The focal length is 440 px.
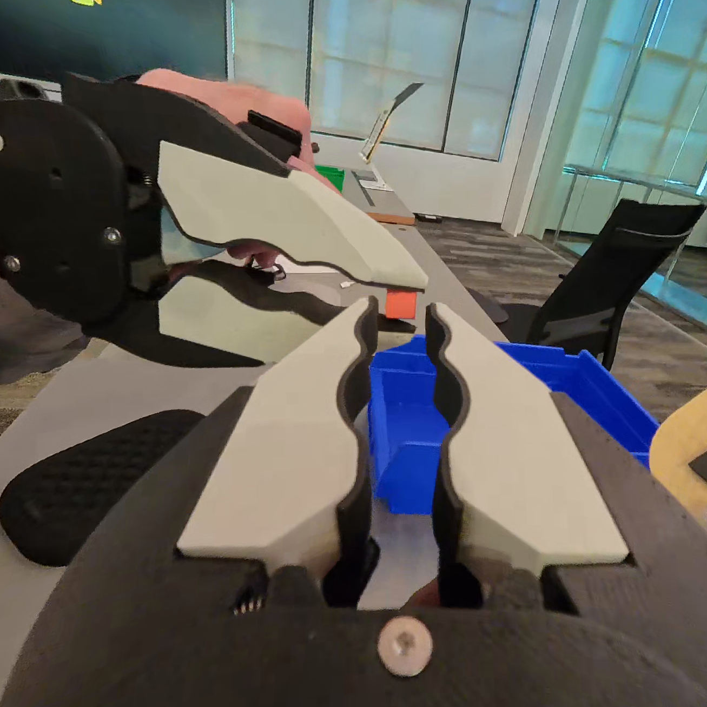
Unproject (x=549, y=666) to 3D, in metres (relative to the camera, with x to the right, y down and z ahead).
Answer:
(0.022, 0.035, 0.046)

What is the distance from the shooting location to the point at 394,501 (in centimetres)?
41.9

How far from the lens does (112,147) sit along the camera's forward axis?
0.143 metres

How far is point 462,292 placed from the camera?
117.6 cm

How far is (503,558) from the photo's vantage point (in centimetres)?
6.5

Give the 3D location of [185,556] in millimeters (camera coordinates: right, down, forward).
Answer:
(-23, 29, 67)

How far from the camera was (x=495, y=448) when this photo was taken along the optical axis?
0.078 meters

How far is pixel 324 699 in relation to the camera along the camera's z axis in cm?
4.7

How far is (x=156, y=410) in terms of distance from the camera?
545 millimetres

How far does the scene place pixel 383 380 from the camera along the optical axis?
0.575m

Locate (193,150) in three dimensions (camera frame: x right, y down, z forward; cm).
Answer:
(-4.7, -6.2, 13.9)

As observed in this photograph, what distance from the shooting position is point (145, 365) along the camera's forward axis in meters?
0.624
